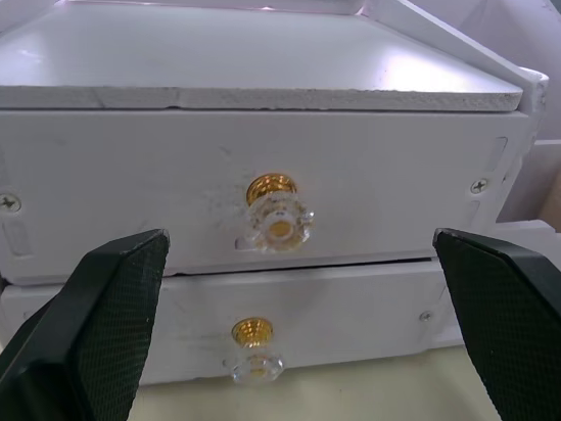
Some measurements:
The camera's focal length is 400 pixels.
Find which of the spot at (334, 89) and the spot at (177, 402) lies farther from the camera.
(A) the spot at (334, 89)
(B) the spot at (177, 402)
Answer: (B)
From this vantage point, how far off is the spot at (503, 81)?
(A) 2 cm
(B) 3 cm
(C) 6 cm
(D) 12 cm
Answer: (D)
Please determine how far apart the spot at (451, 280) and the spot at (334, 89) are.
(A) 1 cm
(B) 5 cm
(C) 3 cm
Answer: (B)
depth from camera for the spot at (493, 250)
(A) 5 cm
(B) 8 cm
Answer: (B)
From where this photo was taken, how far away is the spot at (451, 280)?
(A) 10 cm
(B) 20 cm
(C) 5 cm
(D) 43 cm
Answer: (A)
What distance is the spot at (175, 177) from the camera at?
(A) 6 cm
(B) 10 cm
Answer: (B)
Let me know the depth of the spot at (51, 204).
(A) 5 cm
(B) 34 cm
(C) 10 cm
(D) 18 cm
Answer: (C)
